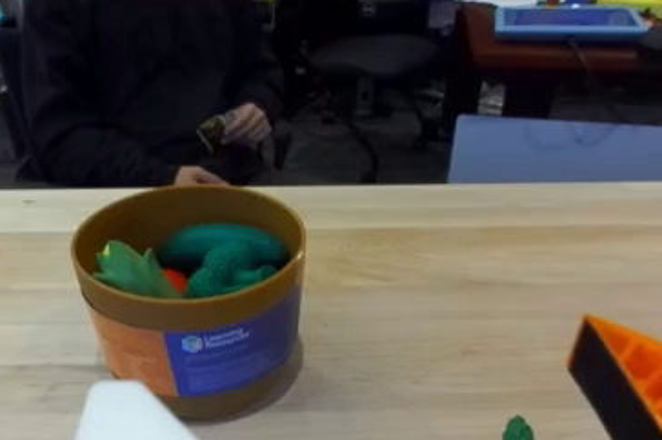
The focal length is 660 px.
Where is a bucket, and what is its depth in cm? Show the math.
Location: (206, 348)
Endpoints: (88, 302), (299, 302)
Span in pixels = 299 - 88 = 211 px
True span ≈ 11.9 cm
Distance from the camera = focal length * true span / span in pixels = 660 * 11.9 / 211 = 37.2 cm
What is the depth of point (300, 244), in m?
0.39
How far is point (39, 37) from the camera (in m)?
1.25
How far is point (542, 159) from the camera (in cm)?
153.4
